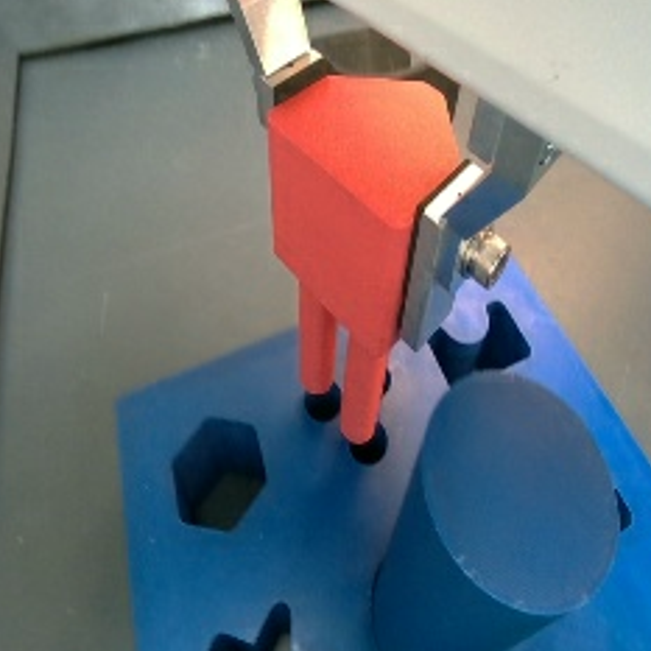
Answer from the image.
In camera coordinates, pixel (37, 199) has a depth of 35.1 centimeters.
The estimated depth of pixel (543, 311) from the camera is 24.3 centimeters.
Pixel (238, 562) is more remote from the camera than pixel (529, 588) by 9.7 centimeters.
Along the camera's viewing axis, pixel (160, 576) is 17.3 centimeters out.
